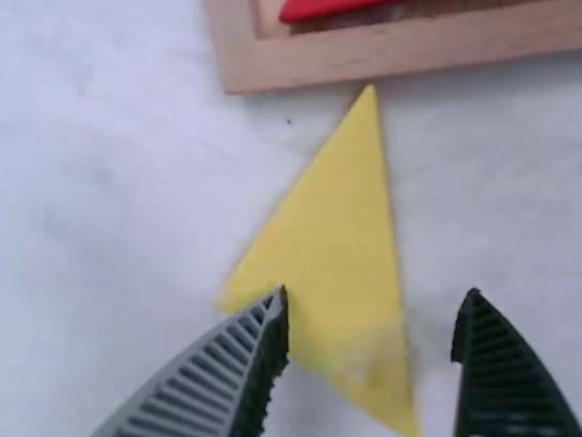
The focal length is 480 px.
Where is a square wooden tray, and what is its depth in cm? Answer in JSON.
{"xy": [578, 6], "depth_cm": 10.4}
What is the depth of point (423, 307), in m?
0.137
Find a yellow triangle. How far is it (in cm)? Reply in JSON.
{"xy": [324, 246], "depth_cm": 13.2}
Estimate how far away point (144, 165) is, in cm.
13.2
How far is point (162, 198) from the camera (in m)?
0.134
